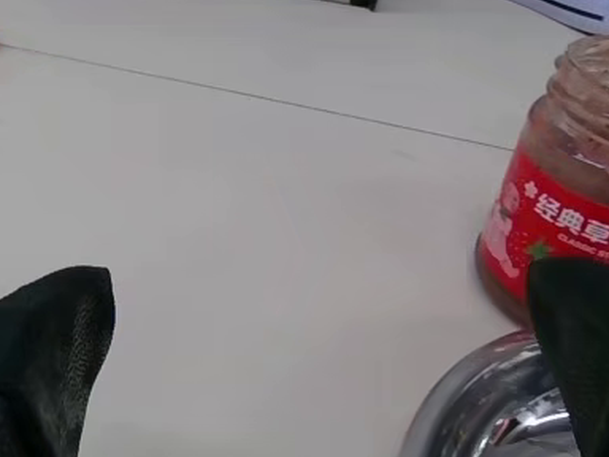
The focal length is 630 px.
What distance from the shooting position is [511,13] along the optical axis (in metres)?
0.45

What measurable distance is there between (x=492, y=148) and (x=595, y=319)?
22.2 cm

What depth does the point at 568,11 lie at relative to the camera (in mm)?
433

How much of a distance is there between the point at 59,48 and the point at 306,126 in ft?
0.47

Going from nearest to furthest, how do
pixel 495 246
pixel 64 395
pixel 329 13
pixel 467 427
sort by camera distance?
pixel 64 395 → pixel 467 427 → pixel 495 246 → pixel 329 13

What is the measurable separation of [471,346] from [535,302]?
9.6cm

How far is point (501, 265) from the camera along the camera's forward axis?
0.653ft

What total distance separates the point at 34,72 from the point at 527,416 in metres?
0.26

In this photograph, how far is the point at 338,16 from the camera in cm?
40.5

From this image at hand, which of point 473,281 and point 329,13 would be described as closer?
point 473,281

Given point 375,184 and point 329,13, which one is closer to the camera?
point 375,184

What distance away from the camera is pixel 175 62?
32.5cm

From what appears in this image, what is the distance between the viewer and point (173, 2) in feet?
1.29

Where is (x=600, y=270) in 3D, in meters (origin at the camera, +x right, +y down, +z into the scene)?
(0.042, 0.006, 0.092)

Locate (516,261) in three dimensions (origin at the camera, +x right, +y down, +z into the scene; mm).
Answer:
(64, 10, 194)

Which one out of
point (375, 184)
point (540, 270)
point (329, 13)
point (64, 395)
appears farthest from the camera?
point (329, 13)

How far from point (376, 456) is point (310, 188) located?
0.388 ft

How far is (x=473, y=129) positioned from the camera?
0.31 m

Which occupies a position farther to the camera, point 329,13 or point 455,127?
point 329,13

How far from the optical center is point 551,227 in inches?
7.14

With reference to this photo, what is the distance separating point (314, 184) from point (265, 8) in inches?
7.68

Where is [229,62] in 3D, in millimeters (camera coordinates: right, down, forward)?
(-40, -89, 333)

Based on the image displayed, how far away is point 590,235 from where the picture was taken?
0.580 ft
